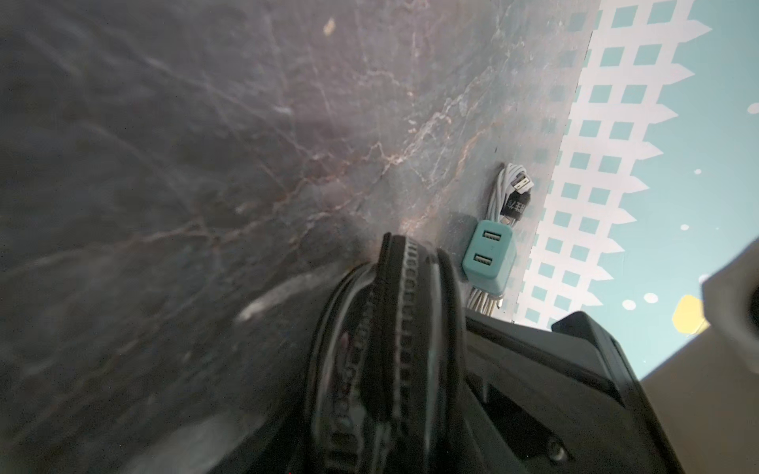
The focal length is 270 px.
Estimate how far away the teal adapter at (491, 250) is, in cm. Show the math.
Actual size ≈ 4.8 cm
Opposite edges: (479, 288), (501, 223)
Size in pixels = √((501 − 479)² + (288 − 223)²) = 69 px
Distance = focal length × actual size / size in pixels = 270 × 4.8 / 69 = 18.8 cm
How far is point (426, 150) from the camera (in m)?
0.11
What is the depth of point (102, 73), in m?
0.04
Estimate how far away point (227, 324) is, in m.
0.06
